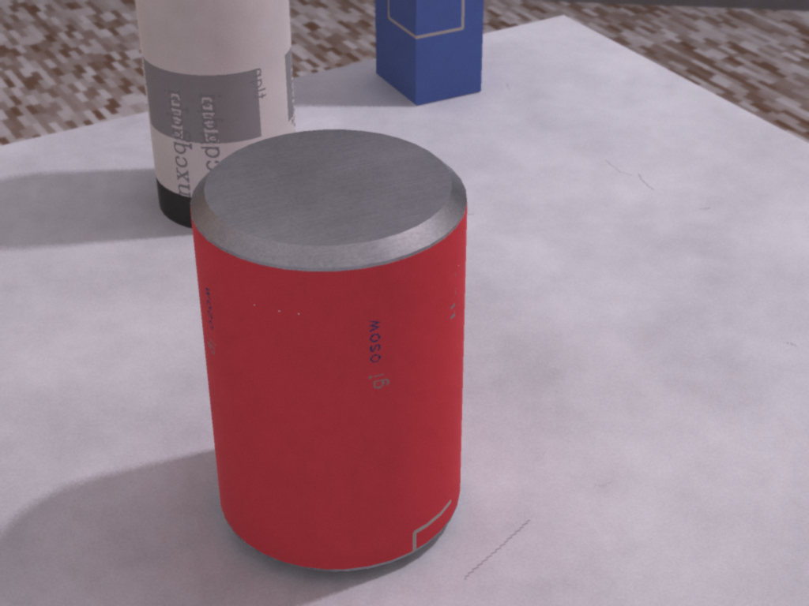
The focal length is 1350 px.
### Depth of the spot at 272,224 from the viewer? Give it in centimeters. No need to be exact. Don't use digits.
Thirty-four centimetres.

### Give me the depth of the can at 333,344. Give it in centimeters. No need to be exact. Don't use digits.
Thirty-four centimetres.

### Could you figure out which of the spot at 129,73 and the spot at 245,318 is farther away?
The spot at 129,73.

### the camera and the spot at 342,427 less than 20 centimetres apart?
No.

